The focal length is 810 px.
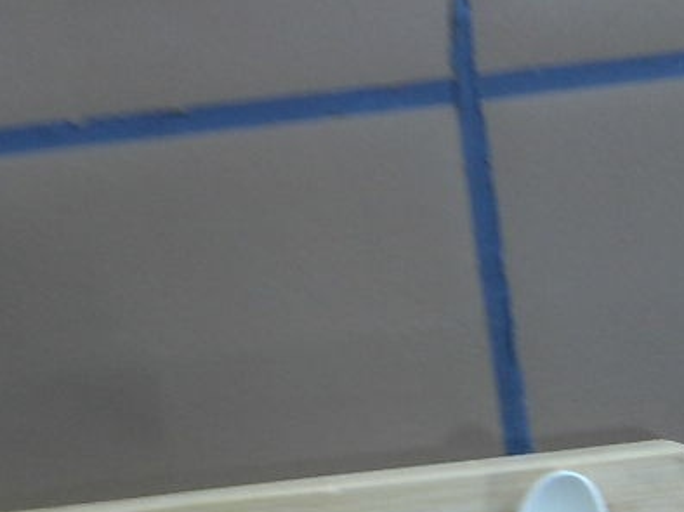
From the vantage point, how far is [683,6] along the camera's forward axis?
29.9 centimetres

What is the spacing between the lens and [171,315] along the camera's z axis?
26.4cm

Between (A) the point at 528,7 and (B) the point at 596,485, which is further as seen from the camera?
(A) the point at 528,7

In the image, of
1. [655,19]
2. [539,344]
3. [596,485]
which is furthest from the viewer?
[655,19]

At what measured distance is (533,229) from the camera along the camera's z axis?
28.2cm

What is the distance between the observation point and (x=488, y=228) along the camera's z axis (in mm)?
280

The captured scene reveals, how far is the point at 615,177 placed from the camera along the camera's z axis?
288 millimetres

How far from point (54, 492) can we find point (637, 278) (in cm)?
20.8

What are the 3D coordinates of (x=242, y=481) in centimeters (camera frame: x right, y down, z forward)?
(-3.2, 7.3, 25.8)

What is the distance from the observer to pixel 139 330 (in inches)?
10.31

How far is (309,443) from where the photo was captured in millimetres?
262

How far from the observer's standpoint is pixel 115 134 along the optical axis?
10.60 inches

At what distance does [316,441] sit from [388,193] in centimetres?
8.7

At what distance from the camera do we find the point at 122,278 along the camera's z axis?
263mm

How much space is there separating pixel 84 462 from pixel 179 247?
76 millimetres

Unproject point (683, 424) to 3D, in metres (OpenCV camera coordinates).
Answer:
(0.116, 0.057, 0.278)

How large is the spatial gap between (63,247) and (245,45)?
0.092 metres

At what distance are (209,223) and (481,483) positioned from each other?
0.121 m

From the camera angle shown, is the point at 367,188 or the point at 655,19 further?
the point at 655,19

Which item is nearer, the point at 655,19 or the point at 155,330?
the point at 155,330

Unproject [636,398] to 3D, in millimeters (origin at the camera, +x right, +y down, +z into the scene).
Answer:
(100, 49, 278)

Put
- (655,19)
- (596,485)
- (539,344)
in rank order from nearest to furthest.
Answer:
(596,485), (539,344), (655,19)

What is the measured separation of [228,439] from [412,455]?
0.061 metres
